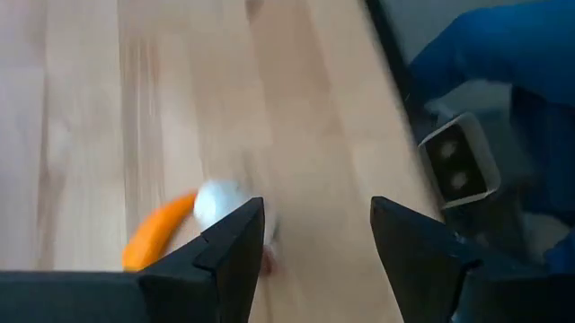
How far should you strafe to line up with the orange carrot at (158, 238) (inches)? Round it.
left 3 in
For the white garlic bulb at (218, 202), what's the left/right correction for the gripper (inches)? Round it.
left 2 in
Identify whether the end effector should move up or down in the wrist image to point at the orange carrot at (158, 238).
down
